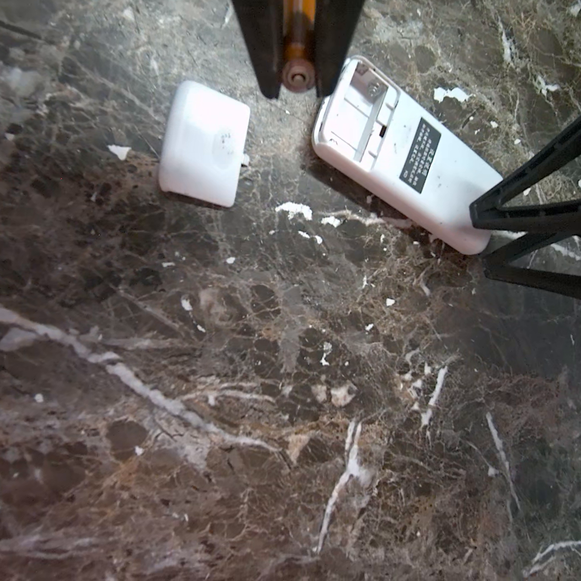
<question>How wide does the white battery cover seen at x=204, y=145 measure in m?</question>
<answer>Approx. 0.036 m</answer>
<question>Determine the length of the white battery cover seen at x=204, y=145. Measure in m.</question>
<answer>Approx. 0.051 m</answer>
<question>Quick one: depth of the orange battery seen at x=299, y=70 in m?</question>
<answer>Approx. 0.082 m</answer>
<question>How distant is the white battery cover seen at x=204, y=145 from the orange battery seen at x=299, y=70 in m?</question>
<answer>Approx. 0.087 m</answer>
